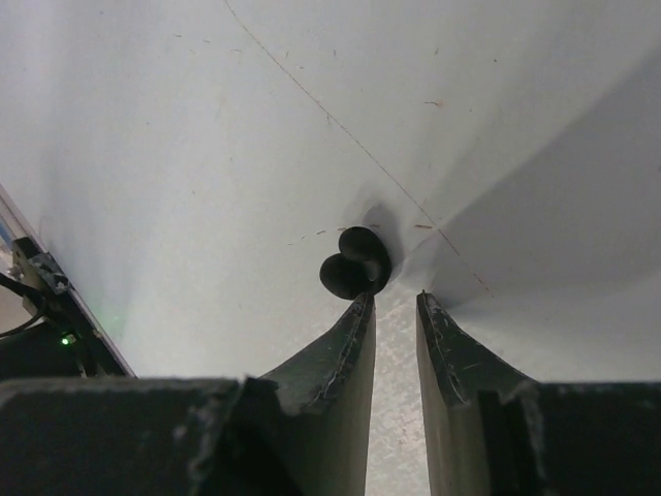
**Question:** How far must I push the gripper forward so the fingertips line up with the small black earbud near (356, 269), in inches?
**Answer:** Roughly 0.4 inches.

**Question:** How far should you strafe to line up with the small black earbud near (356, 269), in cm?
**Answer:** Around 1.4 centimetres to the left.

